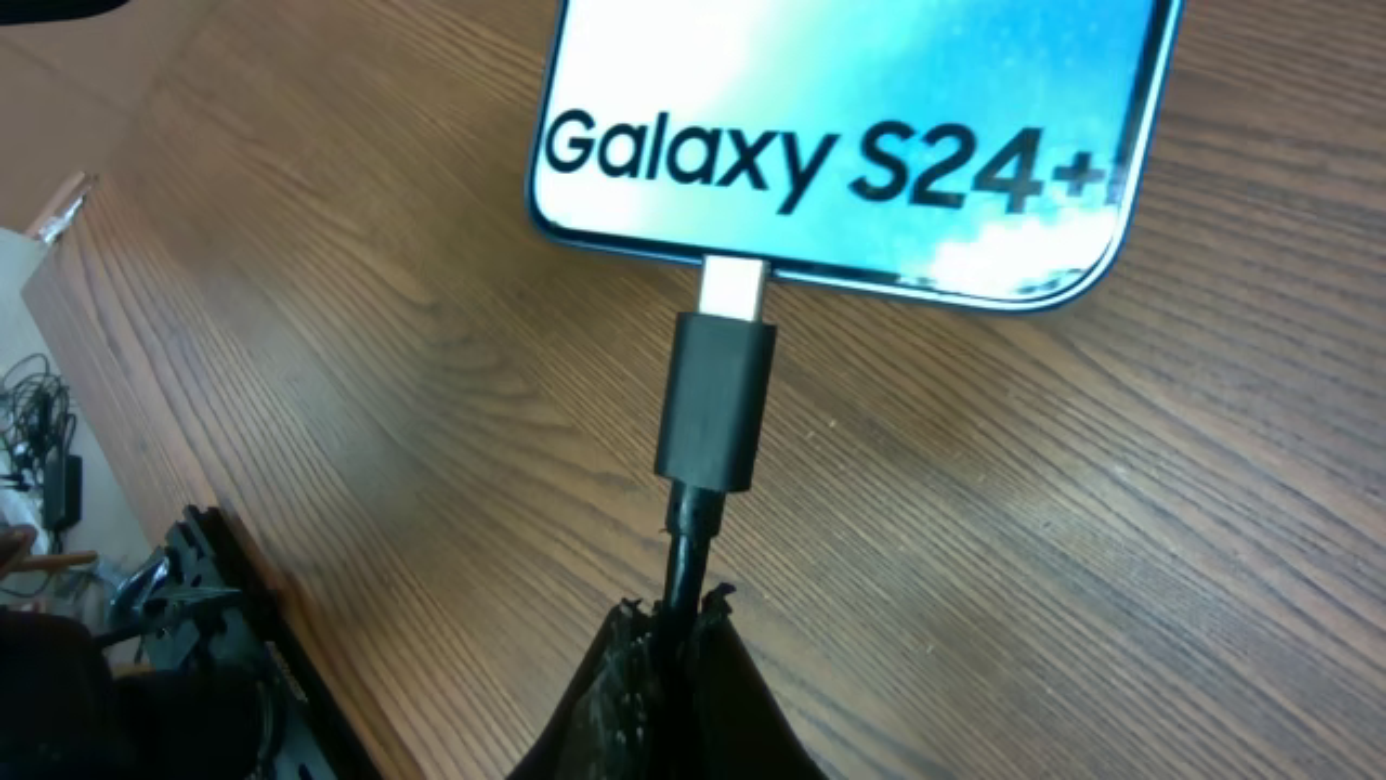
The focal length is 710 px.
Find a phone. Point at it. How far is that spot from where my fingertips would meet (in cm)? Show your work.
Where the fingertips would meet: at (685, 645), depth ≈ 9.5 cm
Phone: at (893, 144), depth ≈ 8.0 cm
Ahead = object depth - fingertip depth = 8.0 - 9.5 = -1.5 cm
Right of the fingertips ≈ 2.4 cm
Down from the fingertips ≈ -6.3 cm
Total distance = √(ahead² + right² + down²) = √((-1.5)² + 2.4² + (-6.3)²) = 6.9 cm
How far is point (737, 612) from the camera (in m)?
0.307
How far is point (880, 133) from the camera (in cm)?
8.1
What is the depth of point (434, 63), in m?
0.492
